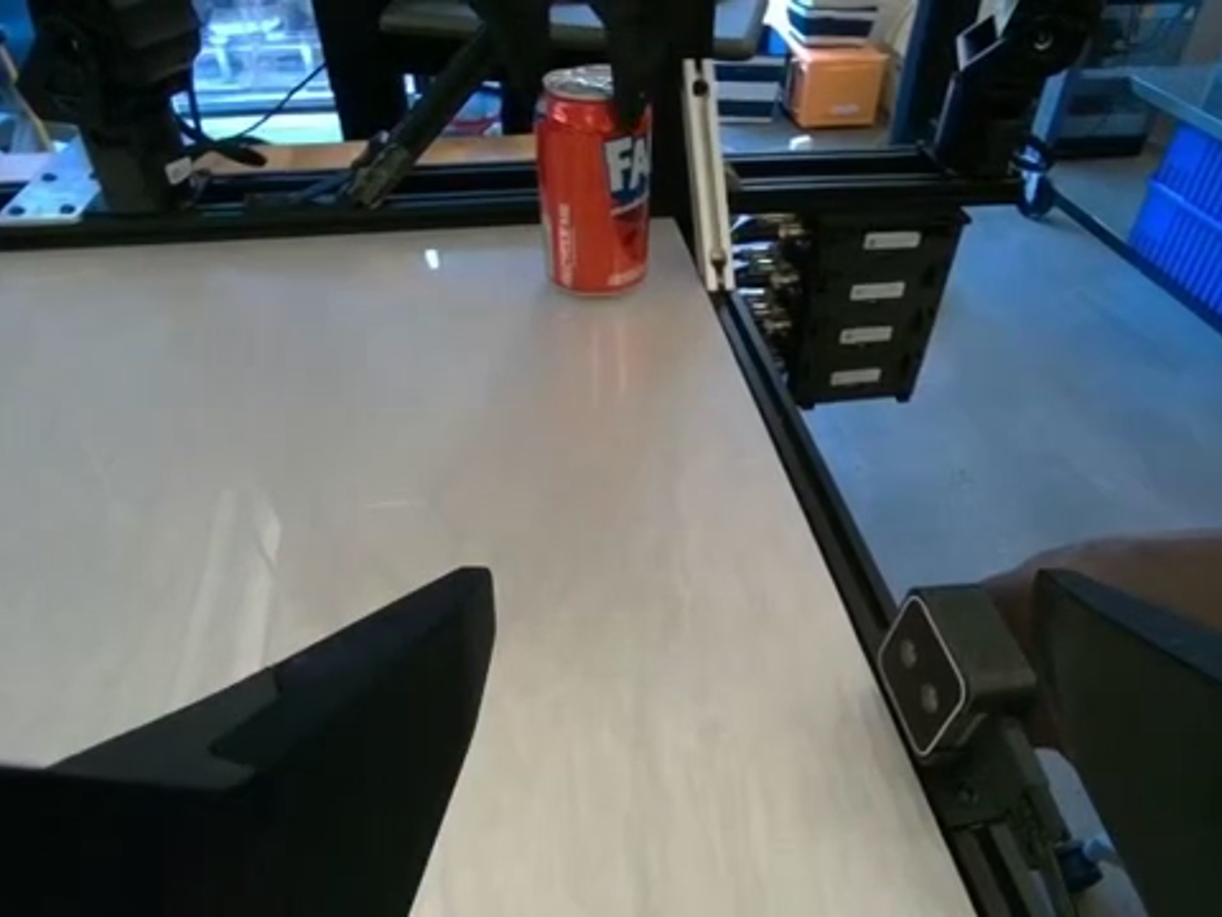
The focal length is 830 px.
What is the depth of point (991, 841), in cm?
26.4
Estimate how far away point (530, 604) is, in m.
0.34
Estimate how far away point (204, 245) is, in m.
0.55
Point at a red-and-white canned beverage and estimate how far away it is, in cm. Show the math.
Location: (591, 156)
Edge pixels: (589, 291), (594, 67)
Apparent span = √((594 − 589)² + (291 − 67)²) = 224 px
Physical span ≈ 12.7 cm
Distance from the camera = focal length × physical span / apparent span = 830 × 12.7 / 224 = 47.1 cm
